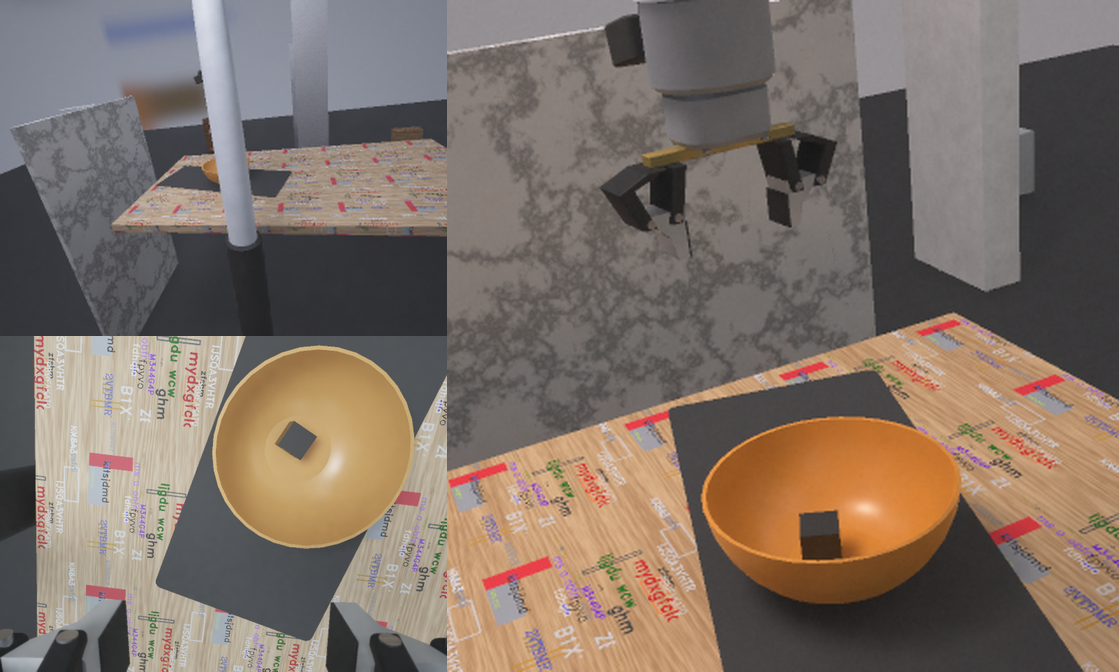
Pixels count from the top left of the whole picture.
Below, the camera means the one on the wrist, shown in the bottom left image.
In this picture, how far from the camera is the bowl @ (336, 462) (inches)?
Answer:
approx. 14 inches
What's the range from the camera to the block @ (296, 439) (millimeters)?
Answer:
approx. 322 millimeters
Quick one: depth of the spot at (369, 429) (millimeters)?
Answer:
approx. 322 millimeters
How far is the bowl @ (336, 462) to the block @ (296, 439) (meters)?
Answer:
approx. 0.06 meters
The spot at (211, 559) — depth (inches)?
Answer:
approx. 15 inches
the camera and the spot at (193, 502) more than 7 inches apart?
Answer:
yes
